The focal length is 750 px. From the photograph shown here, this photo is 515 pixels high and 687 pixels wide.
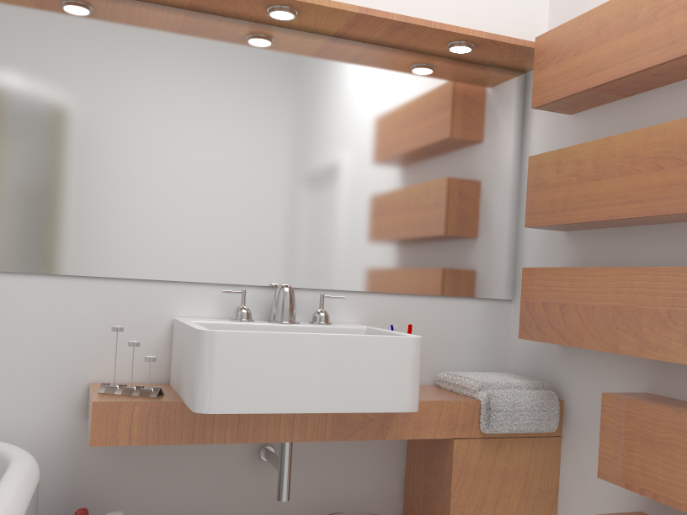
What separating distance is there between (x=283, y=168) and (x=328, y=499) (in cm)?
117

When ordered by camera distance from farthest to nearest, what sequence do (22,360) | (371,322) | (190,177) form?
1. (371,322)
2. (190,177)
3. (22,360)

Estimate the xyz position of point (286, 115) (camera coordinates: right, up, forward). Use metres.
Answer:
(-0.19, 0.48, 2.58)

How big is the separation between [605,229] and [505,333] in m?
0.65

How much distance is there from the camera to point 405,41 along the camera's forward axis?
264 cm

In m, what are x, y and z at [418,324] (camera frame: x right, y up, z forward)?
(0.28, -0.25, 2.75)

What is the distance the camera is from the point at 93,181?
2366 millimetres

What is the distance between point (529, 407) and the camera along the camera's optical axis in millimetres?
2441

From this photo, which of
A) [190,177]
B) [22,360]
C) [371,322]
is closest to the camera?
[22,360]

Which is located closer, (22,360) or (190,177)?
(22,360)

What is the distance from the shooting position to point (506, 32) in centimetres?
273

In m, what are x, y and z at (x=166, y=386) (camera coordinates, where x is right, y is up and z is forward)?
(-0.56, -0.41, 2.36)

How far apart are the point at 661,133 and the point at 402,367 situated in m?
0.95

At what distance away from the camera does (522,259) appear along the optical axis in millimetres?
2837

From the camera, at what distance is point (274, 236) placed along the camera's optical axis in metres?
2.56

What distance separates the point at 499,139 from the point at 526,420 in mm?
1080

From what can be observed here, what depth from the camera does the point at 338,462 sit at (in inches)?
104

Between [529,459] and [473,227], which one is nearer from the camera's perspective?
[529,459]

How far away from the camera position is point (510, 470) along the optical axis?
2.46 m

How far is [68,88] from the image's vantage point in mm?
2345

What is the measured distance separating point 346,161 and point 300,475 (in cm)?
111

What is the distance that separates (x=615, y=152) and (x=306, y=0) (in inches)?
40.9

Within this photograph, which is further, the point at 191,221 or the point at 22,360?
the point at 191,221
